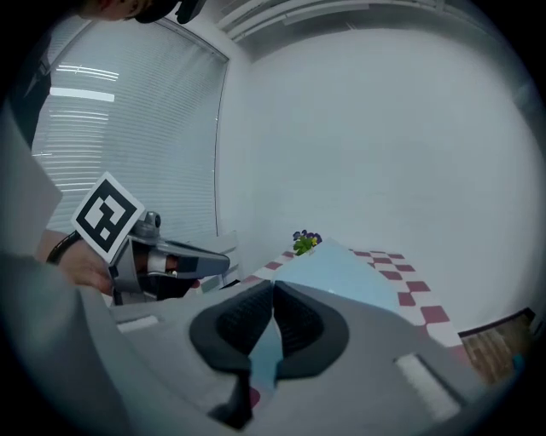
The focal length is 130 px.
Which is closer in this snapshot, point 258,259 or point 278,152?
point 278,152

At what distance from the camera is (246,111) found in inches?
34.80

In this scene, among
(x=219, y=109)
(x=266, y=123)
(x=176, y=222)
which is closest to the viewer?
(x=176, y=222)

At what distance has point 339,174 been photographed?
66.2cm

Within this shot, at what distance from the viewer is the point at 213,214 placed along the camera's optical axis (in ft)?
2.475

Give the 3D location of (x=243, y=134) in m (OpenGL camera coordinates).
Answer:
(-0.242, 0.659, -0.886)

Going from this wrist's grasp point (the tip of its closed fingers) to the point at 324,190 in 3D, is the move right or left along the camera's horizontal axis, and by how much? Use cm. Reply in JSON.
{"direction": "right", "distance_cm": 29.7}

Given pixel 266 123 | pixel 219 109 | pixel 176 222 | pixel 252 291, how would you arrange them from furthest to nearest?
pixel 266 123, pixel 219 109, pixel 176 222, pixel 252 291

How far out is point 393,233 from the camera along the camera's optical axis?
53.9 centimetres

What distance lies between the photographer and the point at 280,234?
0.886m

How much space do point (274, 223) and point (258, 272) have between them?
0.476 metres

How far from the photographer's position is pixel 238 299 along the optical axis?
0.242ft

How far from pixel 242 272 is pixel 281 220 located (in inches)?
19.48

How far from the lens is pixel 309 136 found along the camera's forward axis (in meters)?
0.722

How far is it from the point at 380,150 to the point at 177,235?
46.04 inches

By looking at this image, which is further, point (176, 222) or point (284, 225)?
point (284, 225)

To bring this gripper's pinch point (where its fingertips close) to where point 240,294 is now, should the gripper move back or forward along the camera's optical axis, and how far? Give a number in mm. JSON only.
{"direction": "back", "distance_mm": 25}

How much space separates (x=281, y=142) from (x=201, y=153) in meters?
0.525

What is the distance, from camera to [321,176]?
0.718 m

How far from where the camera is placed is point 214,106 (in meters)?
0.664

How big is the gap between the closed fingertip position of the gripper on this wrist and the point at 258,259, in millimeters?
948

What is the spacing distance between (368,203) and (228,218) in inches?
33.15

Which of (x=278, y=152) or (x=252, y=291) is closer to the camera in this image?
(x=252, y=291)

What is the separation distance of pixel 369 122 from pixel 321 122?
291mm

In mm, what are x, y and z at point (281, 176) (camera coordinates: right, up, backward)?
(49, 283, -843)

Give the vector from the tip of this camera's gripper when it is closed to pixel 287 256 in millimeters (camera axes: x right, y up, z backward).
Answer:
(71, -131, -500)

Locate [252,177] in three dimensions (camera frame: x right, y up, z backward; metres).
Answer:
(-0.175, 0.319, -0.968)
